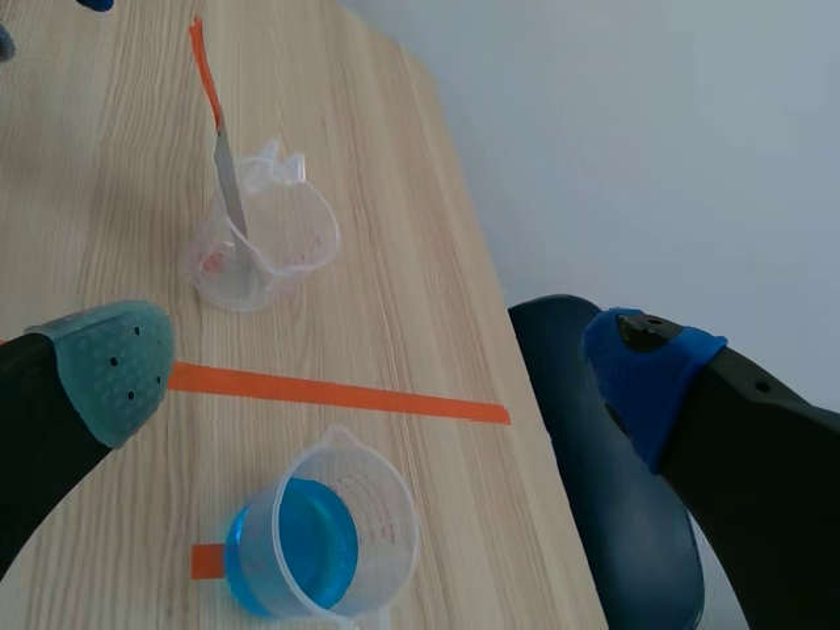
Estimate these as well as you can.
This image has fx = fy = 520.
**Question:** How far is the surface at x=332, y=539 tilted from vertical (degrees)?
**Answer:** 46°

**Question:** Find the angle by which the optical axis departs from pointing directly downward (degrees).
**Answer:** 53°

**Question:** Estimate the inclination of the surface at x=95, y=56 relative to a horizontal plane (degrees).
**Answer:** 0°

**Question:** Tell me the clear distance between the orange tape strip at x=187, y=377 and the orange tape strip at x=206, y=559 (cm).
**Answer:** 9.6 cm

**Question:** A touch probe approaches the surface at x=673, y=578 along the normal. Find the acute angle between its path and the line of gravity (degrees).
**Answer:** 44°

